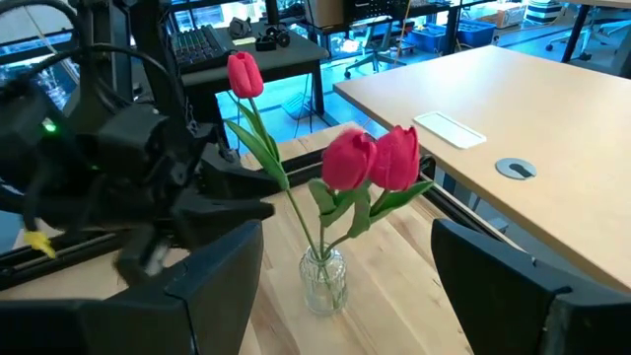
Can you tell me the distance from the gripper's fingers to the maroon tulip at (351, 151)? I need it in m. -> 0.101 metres.
Can you tell me the distance from the gripper's fingers to the green leaf at (397, 198)? I need it in m. -> 0.153 metres.
